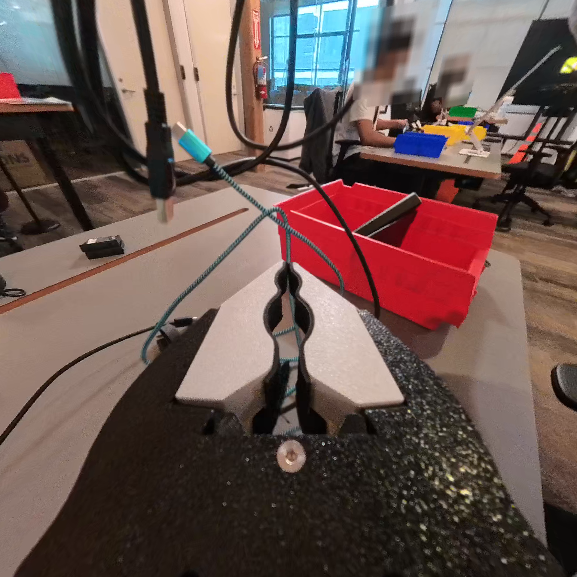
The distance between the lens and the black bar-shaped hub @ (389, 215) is 40 centimetres.
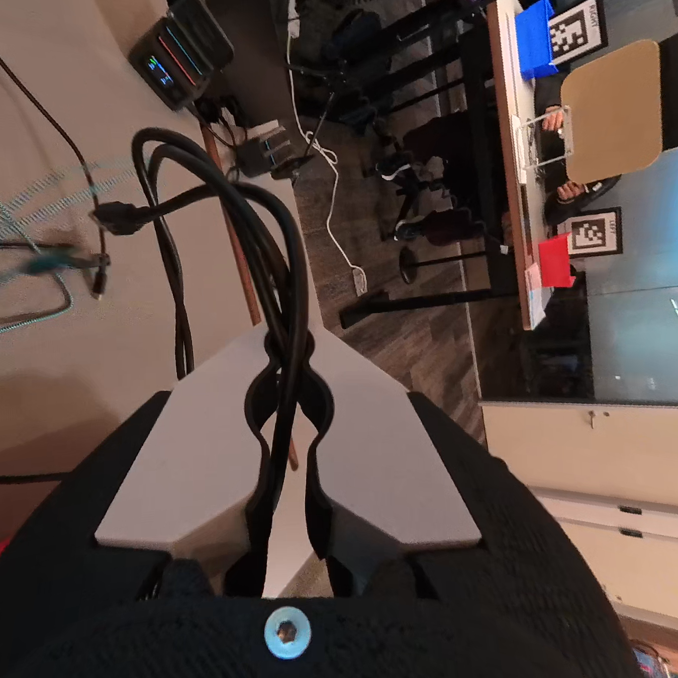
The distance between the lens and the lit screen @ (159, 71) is 45 centimetres.
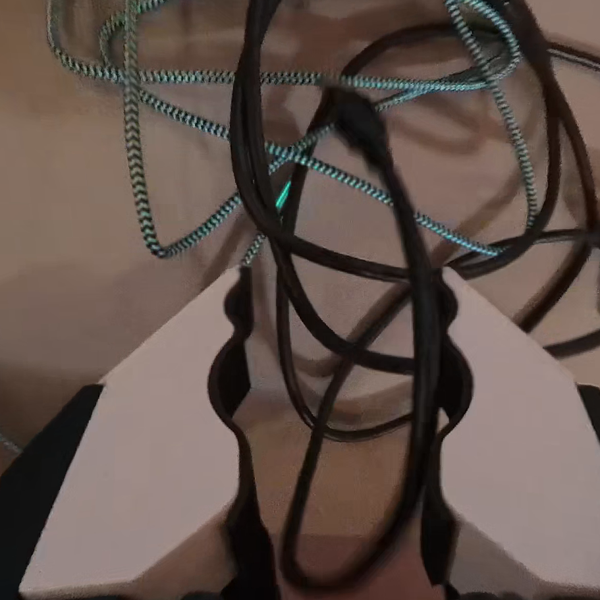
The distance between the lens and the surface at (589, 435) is 8 centimetres.
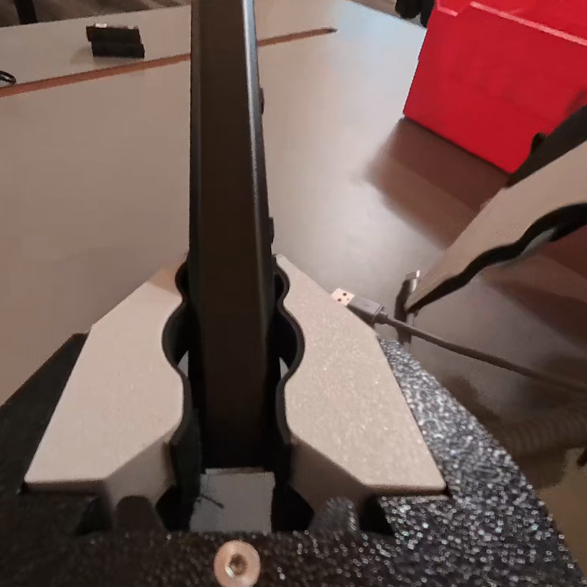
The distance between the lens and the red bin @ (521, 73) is 33 centimetres.
